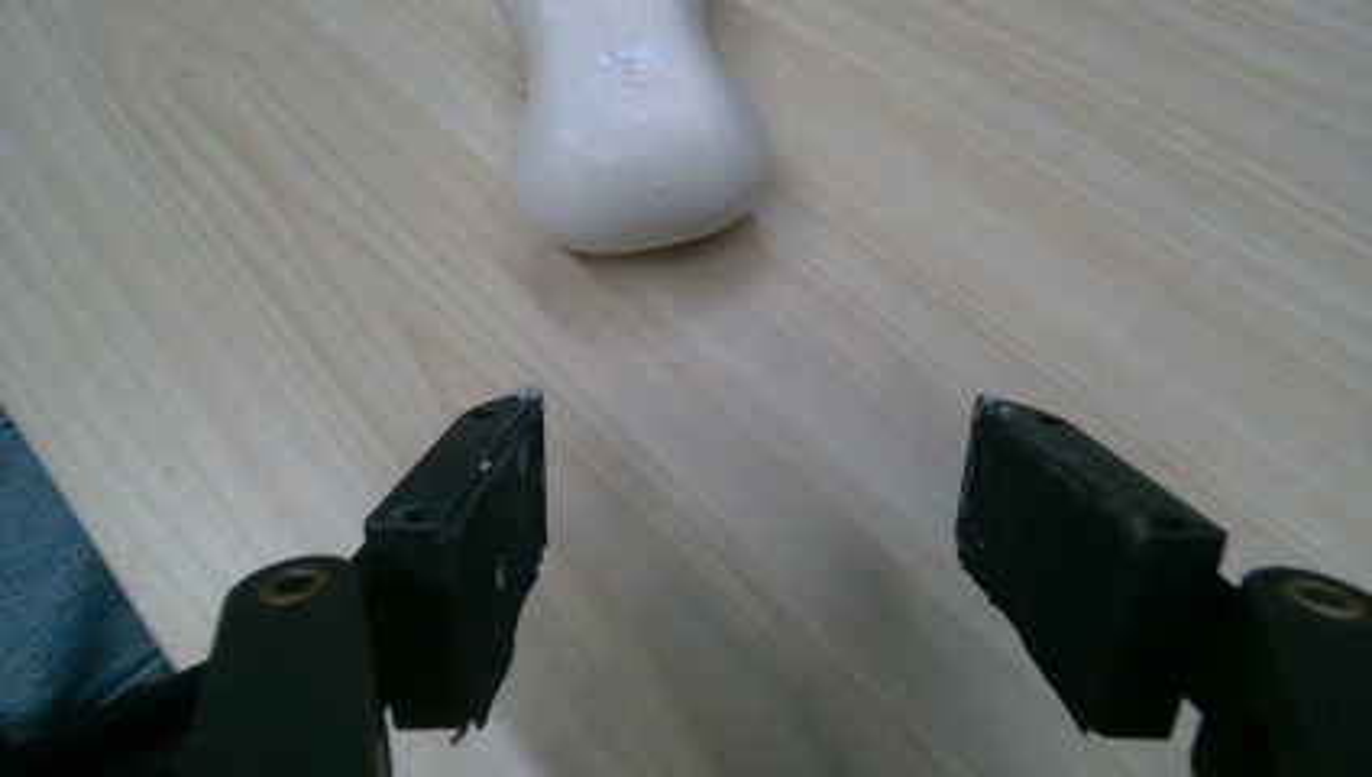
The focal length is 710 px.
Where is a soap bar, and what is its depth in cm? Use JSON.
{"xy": [642, 147], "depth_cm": 13.0}
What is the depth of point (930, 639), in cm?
11.9
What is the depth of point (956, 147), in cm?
16.3
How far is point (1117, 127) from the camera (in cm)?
16.4
